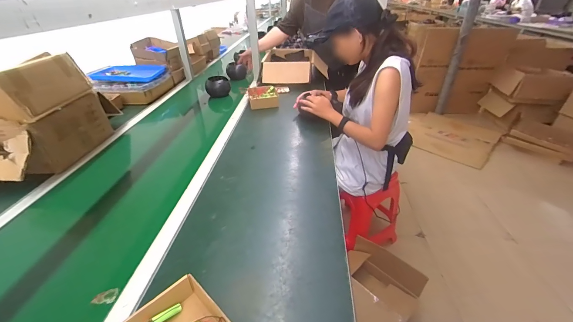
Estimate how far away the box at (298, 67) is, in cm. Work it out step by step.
Edges: (261, 67), (327, 67)
Physical size ≈ 40.1 cm
Size in the image = 327 - 261 = 66 px
Focal length ≈ 260 px
Distance from the camera = focal length * physical size / size in the image = 260 * 40.1 / 66 = 158.0 cm
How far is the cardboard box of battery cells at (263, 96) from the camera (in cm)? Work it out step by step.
Edges: (248, 97), (278, 97)
Physical size ≈ 15.1 cm
Size in the image = 278 - 248 = 30 px
Distance from the camera = focal length * physical size / size in the image = 260 * 15.1 / 30 = 130.9 cm
